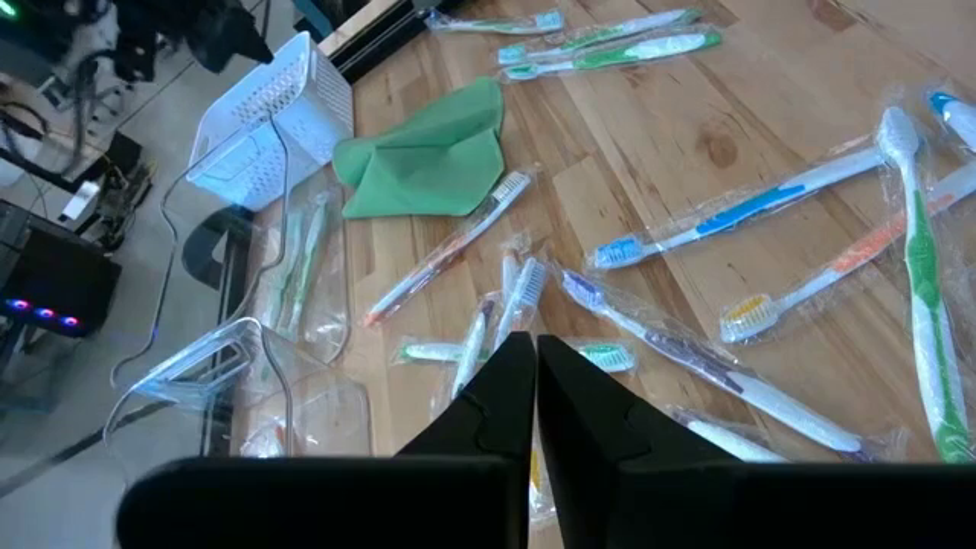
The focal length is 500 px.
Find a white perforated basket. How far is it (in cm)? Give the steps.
Location: (249, 159)
Opposite edges: (202, 186), (341, 75)
Apparent size = sqrt((341 - 202)**2 + (186 - 75)**2) = 178 px
Physical size ~ 21.1 cm
Depth = focal length * physical size / apparent size = 500 * 21.1 / 178 = 59.3 cm
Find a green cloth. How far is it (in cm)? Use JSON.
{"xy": [424, 168], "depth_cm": 44.6}
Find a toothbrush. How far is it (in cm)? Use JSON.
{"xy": [626, 252], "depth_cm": 31.0}
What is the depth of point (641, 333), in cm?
28.7
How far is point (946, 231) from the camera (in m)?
0.229
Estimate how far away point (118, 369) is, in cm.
255.9
